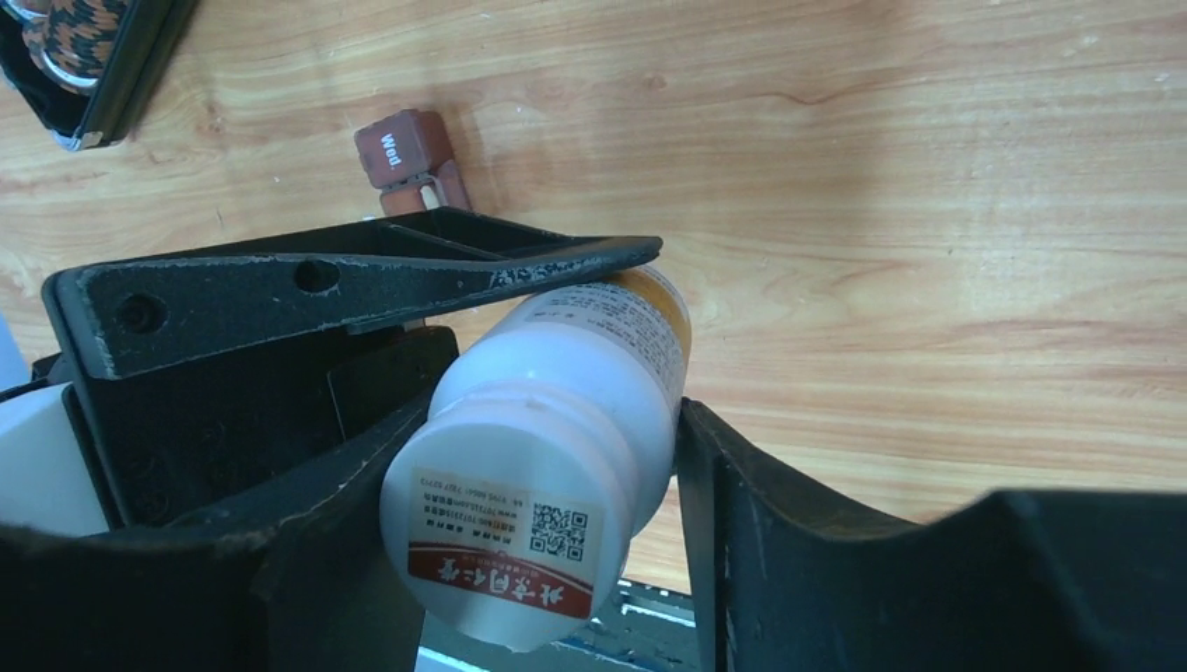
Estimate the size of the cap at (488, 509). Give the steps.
Physical span ≈ 3.8 cm
Opposite edges: (395, 459), (617, 579)
Span in the image = √((617 − 395)² + (579 − 459)²) = 252 px
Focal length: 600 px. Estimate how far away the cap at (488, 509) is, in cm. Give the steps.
Depth = focal length × physical span / span in the image = 600 × 3.8 / 252 = 9.0 cm
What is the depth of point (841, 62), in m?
0.207
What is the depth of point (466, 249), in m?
0.156
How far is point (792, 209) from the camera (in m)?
0.232
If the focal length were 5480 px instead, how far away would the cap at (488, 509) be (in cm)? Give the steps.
Depth = focal length × physical span / span in the image = 5480 × 3.8 / 252 = 82.6 cm
